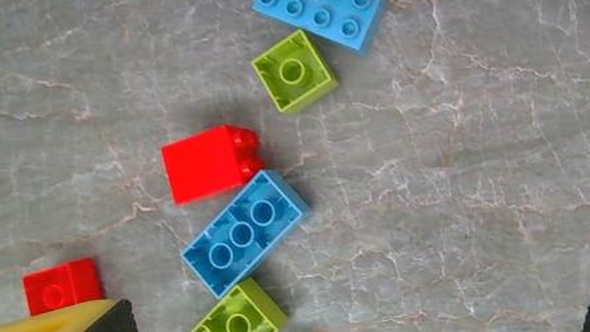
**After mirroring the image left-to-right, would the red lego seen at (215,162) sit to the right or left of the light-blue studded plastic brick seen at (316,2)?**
Right.

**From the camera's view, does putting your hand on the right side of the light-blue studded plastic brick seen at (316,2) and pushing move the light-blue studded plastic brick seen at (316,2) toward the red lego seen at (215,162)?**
Yes.

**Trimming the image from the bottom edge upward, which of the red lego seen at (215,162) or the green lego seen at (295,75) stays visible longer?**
The green lego.

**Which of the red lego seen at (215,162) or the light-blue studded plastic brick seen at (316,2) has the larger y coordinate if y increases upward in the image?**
The light-blue studded plastic brick.

